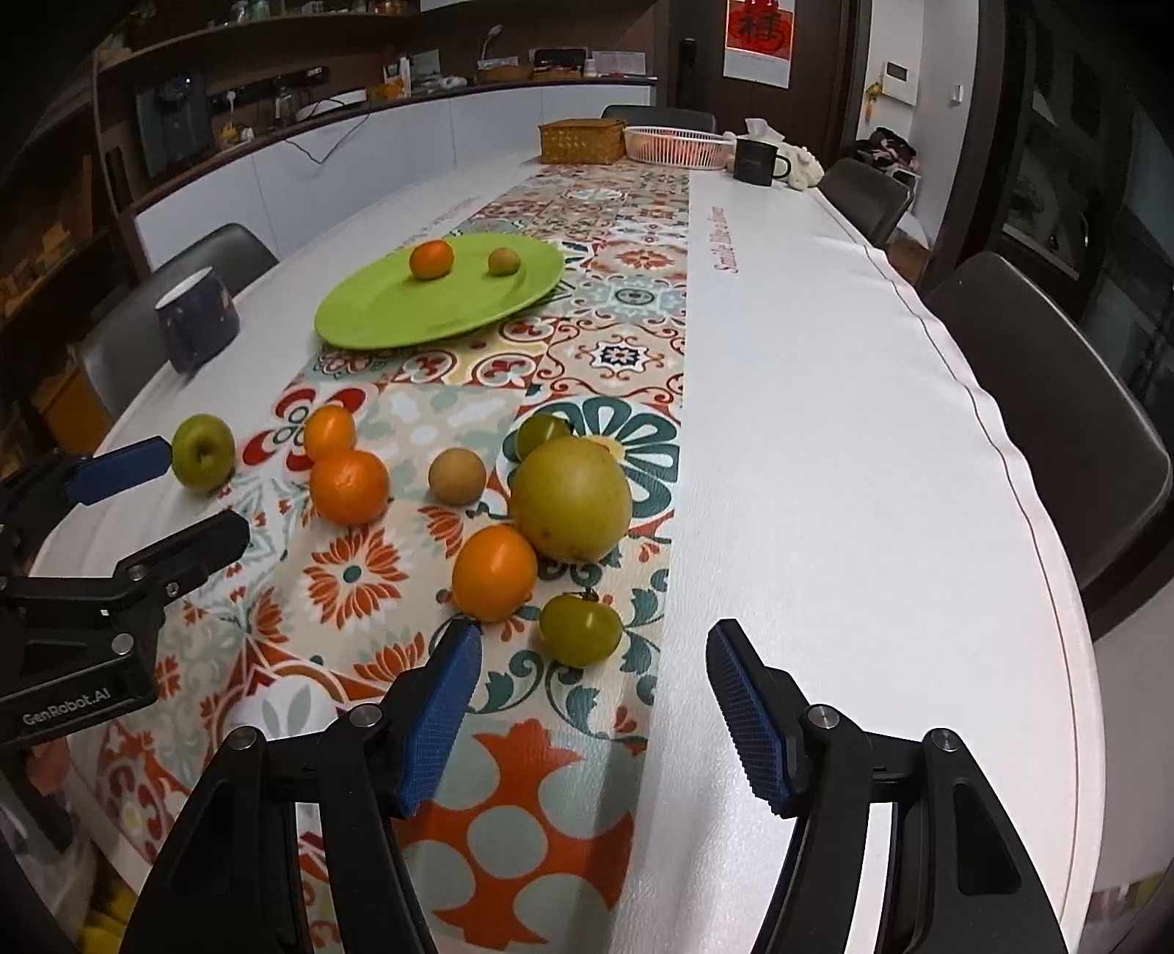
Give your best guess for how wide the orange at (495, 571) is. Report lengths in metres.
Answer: Side to side, the width of the orange at (495, 571) is about 0.036m.
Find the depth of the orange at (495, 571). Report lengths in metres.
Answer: The camera sees the orange at (495, 571) at a depth of 0.161m.
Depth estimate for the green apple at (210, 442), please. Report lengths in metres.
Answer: From the lens, the green apple at (210, 442) is about 0.201m away.
